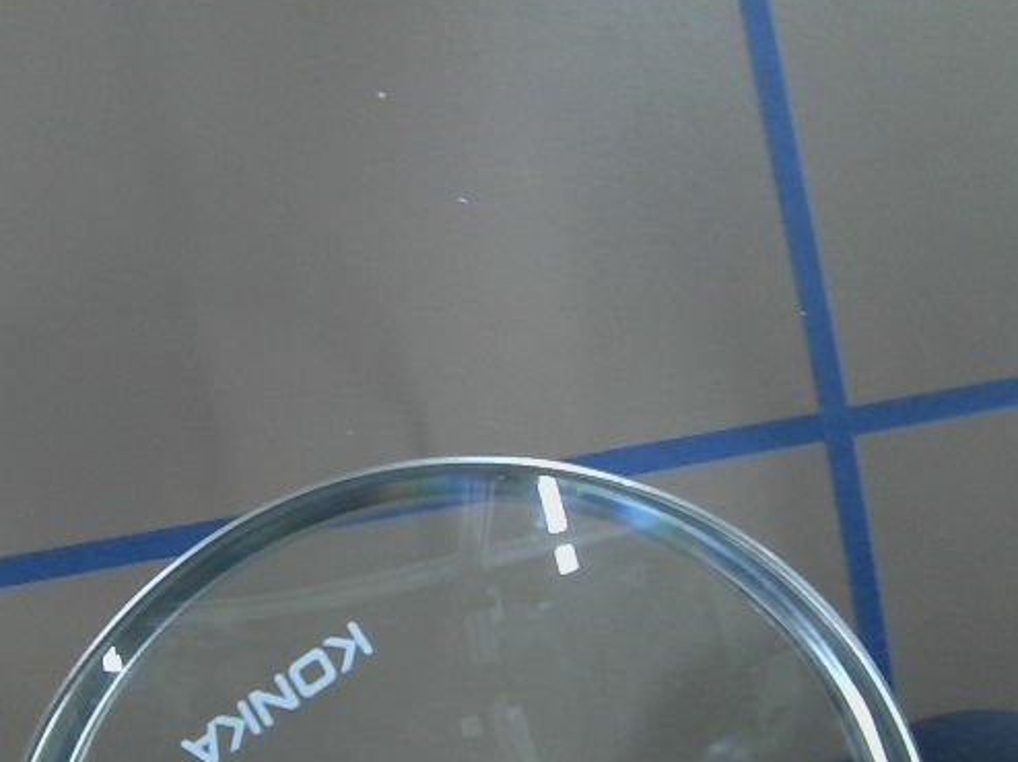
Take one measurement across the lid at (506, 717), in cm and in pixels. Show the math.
True size: about 17.5 cm
Endpoints: (46, 717), (899, 717)
Apparent size = 899 - 46 = 853 px
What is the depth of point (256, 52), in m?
0.321
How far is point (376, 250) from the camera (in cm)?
32.5
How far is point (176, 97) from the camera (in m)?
0.321
